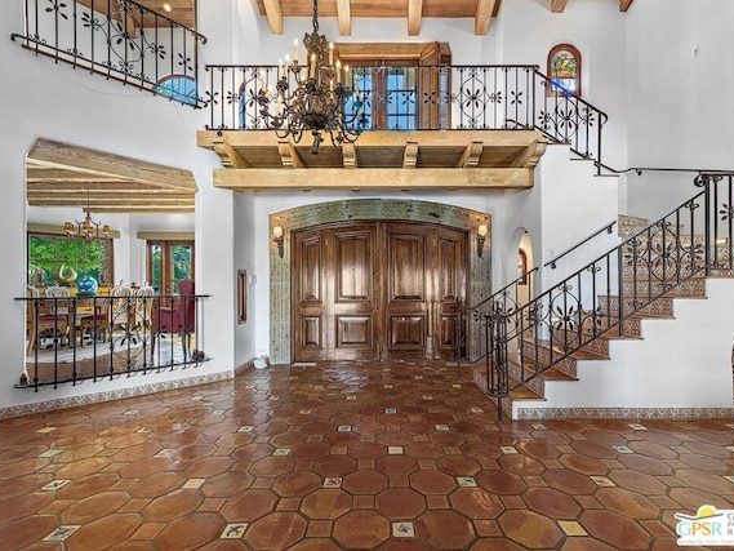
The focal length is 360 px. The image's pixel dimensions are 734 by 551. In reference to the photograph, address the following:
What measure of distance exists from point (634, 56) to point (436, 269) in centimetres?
483

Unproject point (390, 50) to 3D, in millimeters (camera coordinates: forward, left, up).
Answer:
(6390, -428, 4014)

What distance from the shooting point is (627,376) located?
3475 mm

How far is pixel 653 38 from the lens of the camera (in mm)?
5714

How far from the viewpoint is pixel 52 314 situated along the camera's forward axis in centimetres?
627

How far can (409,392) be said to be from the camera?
176 inches

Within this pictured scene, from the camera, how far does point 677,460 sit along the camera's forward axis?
263cm

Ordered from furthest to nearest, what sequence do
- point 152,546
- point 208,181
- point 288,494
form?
point 208,181 > point 288,494 > point 152,546

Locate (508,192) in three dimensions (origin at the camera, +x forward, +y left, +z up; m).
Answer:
(5.93, -2.40, 1.39)

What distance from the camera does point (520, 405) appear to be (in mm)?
3531

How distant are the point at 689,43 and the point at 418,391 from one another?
690 centimetres

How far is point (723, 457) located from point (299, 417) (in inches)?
141

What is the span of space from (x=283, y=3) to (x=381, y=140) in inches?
143

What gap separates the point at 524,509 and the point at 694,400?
2.66 metres

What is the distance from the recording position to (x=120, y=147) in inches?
175

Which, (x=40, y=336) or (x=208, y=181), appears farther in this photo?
(x=40, y=336)

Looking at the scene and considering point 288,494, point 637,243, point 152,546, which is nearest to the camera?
point 152,546

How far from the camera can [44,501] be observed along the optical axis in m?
2.32

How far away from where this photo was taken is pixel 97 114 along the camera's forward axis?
4.29 metres

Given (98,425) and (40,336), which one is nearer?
(98,425)

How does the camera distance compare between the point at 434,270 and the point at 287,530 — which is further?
the point at 434,270

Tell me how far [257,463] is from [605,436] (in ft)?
9.72

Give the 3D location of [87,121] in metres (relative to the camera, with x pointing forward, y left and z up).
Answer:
(4.22, 3.19, 1.75)
